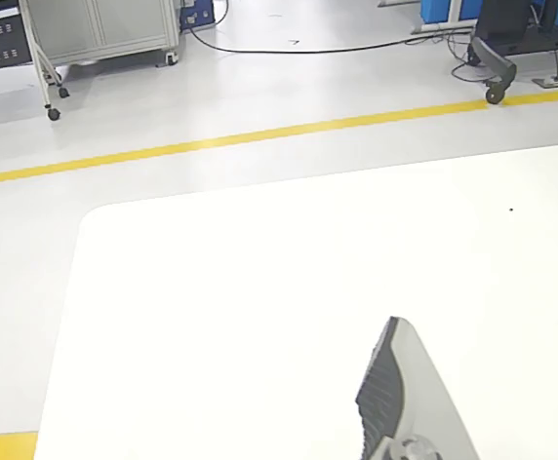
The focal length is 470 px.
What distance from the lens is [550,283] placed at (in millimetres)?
408

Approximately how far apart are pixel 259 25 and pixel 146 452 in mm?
3512

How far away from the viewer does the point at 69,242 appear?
5.218 feet

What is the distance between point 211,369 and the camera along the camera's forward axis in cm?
33.3

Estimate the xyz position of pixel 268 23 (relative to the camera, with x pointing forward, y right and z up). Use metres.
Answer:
(3.452, -0.085, 1.396)

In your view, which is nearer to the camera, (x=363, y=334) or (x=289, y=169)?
(x=363, y=334)

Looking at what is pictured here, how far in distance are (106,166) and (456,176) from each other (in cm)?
176.1

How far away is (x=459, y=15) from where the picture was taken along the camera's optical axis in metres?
3.163

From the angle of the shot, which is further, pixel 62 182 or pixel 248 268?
pixel 62 182

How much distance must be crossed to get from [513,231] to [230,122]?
1.933 m

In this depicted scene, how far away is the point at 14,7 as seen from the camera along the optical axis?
7.858 feet

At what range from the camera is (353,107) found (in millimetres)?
2326

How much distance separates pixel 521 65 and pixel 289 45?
1.230 meters

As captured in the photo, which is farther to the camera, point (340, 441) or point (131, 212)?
point (131, 212)

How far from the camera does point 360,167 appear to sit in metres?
1.899

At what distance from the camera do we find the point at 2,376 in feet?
3.657

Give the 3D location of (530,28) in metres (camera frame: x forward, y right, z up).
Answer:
(2.551, 1.135, 0.915)

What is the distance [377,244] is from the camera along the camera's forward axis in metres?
0.445

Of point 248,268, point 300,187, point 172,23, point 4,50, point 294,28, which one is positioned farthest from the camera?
point 294,28

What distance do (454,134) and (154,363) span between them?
193.4 centimetres

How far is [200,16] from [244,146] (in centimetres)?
194.8

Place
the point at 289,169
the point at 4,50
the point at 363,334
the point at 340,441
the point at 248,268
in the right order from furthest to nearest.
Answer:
the point at 4,50 → the point at 289,169 → the point at 248,268 → the point at 363,334 → the point at 340,441

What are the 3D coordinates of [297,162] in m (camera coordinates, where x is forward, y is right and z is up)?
(1.955, 0.064, 0.261)
